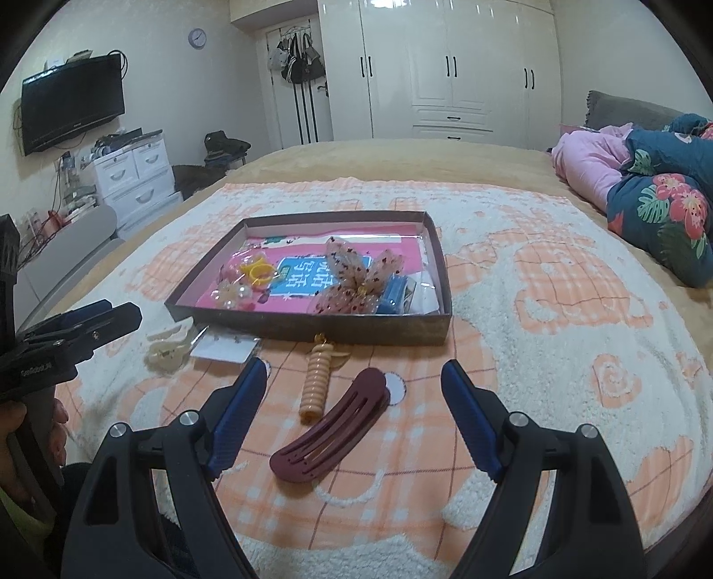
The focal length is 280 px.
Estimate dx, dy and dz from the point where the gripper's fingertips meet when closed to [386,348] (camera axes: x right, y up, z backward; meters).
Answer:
(0.028, -0.013, -0.115)

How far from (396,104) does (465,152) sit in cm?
157.3

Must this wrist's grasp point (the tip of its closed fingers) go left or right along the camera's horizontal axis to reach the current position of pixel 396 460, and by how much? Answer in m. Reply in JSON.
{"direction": "right", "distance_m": 0.027}

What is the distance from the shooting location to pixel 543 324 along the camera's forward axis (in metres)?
0.234

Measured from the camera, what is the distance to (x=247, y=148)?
6.910ft

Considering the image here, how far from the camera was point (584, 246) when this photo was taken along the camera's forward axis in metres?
0.348

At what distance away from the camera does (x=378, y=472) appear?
150 millimetres

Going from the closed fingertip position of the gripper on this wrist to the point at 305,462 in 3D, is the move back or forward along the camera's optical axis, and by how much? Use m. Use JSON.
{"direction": "forward", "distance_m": 0.020}

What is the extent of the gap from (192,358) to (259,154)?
332.8 cm

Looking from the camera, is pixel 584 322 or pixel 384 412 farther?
pixel 584 322

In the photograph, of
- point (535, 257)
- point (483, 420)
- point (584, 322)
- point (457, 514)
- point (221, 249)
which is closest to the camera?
point (483, 420)

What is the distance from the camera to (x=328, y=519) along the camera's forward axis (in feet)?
0.412

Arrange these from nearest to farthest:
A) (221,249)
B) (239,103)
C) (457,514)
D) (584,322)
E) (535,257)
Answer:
(457,514), (584,322), (535,257), (221,249), (239,103)

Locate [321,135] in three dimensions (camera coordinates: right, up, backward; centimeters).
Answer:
(-39.3, 190.4, -290.1)

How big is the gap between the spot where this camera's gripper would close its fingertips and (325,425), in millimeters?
78

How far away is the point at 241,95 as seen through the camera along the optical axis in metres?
2.265

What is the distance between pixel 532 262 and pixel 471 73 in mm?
2594

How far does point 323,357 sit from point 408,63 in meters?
2.761

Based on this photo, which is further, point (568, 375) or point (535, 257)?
point (535, 257)

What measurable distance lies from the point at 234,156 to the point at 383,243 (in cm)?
226.3

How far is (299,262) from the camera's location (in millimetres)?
364

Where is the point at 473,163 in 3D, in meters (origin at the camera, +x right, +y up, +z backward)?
(0.449, 0.487, -0.872)

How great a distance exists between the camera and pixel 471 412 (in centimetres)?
8.0

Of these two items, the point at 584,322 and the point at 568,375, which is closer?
the point at 568,375

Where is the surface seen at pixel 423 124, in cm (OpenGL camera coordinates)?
(66.0, 161.8, -219.8)

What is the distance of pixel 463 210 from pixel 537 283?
0.729 ft

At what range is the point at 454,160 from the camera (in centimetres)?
90.0
